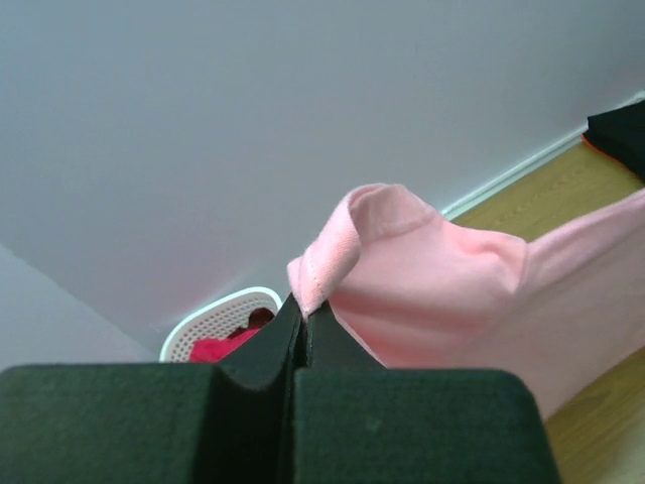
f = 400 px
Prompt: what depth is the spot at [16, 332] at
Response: 50.6 centimeters

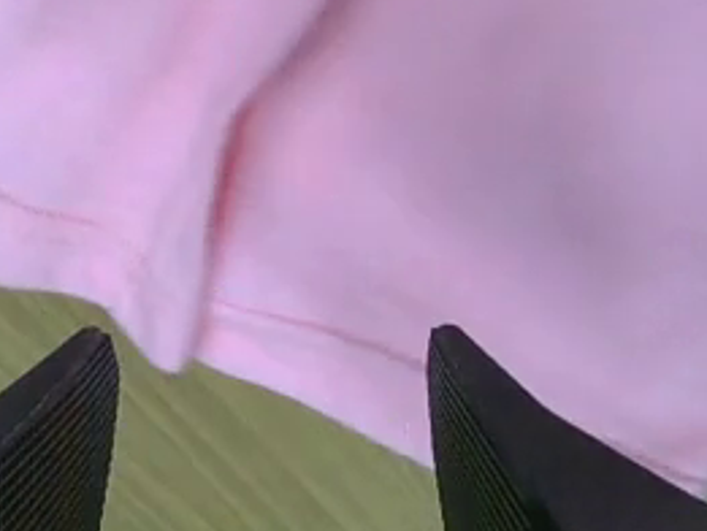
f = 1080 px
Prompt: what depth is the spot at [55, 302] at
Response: 24.5 centimeters

